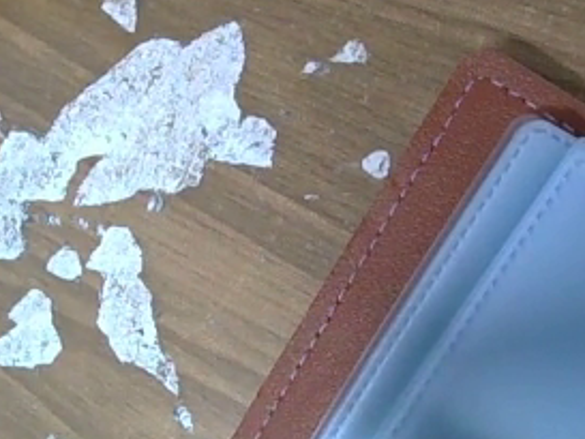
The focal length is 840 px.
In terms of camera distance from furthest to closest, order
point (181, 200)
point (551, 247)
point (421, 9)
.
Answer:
point (181, 200) > point (421, 9) > point (551, 247)

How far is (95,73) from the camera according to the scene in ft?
0.514

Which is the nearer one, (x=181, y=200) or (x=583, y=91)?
(x=583, y=91)

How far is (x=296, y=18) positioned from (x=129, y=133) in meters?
0.037

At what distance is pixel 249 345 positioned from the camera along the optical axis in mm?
138

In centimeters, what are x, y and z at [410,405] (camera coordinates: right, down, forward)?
(1.6, 2.5, 11.3)

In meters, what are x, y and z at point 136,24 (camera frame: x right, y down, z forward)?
(-0.027, -0.034, 0.153)

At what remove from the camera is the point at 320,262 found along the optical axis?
13.2 centimetres

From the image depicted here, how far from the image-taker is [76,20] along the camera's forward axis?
160 millimetres

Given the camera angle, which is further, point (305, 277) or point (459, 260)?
point (305, 277)

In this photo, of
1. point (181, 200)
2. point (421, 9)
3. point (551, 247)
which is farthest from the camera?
point (181, 200)

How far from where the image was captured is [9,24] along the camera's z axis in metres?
0.168

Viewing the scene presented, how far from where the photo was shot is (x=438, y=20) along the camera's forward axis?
12.4 cm

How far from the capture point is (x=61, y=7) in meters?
0.162

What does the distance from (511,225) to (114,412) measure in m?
0.080

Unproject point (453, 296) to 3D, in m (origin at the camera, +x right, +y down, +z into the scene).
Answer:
(0.021, 0.010, 0.110)

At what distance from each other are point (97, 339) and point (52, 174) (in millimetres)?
32

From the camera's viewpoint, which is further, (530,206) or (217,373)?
(217,373)

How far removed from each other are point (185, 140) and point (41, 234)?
0.116ft

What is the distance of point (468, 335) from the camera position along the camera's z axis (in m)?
0.109

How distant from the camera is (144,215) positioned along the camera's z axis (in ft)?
0.491

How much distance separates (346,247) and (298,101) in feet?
0.081

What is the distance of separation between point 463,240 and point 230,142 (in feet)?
0.158
